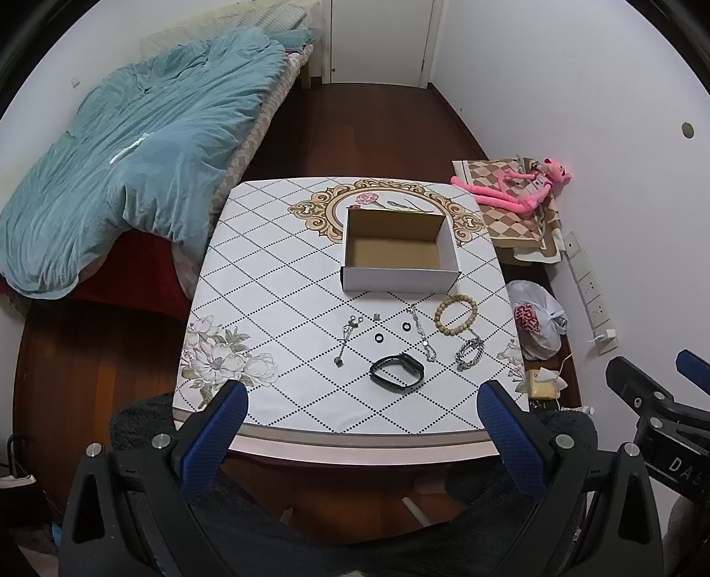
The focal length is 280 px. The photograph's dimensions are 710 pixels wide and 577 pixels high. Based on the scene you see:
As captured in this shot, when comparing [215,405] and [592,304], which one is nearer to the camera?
[215,405]

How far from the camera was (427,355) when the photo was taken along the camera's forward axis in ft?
1.319

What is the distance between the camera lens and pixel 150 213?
0.405 metres

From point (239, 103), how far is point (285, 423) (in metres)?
0.806

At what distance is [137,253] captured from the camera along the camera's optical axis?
1.629 feet

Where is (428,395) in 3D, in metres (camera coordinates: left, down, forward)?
(-0.106, 0.154, 0.372)

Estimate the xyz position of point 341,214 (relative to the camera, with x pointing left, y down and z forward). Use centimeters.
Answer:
(2.7, -14.5, 53.7)

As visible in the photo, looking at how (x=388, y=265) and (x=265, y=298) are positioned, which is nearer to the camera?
(x=265, y=298)

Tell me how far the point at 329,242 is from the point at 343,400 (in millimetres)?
276

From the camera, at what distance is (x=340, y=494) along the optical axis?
24.60 inches

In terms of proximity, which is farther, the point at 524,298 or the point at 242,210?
the point at 524,298

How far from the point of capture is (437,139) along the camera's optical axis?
59.53 inches

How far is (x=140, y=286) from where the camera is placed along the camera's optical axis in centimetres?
57.8

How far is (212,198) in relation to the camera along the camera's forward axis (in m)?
0.538

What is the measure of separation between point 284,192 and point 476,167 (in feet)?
2.734

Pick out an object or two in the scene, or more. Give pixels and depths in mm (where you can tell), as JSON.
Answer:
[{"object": "wooden bead bracelet", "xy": [457, 314]}, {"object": "black watch", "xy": [397, 371], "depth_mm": 390}, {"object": "open cardboard box", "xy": [399, 275], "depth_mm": 407}]

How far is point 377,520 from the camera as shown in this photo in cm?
58.4

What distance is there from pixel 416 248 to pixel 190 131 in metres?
0.548
